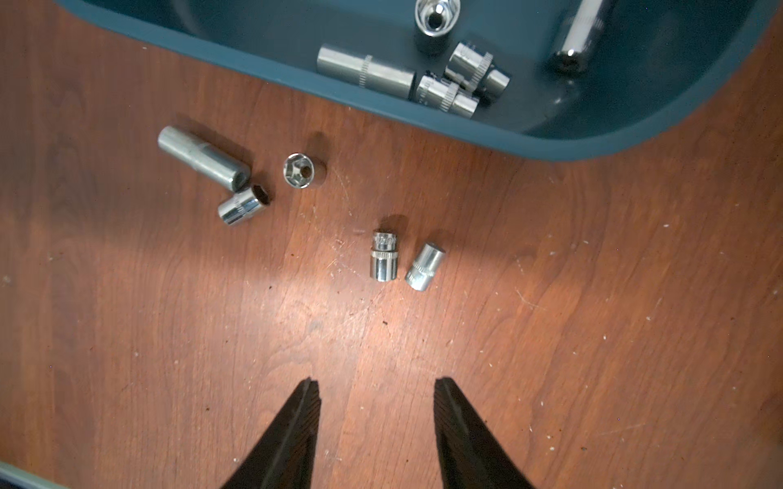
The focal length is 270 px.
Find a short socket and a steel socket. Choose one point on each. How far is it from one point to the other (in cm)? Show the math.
Short socket: at (425, 265), depth ≈ 14.9 cm
Steel socket: at (471, 68), depth ≈ 12.6 cm
Gap across the image ≈ 8.8 cm
Depth gap = 14.9 − 12.6 = 2.3 cm
Distance = √(gap across the image² + depth gap²) = √(8.8² + 2.3²) = 9.1 cm
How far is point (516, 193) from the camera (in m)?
0.149
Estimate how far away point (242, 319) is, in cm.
18.3
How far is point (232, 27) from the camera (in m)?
0.149
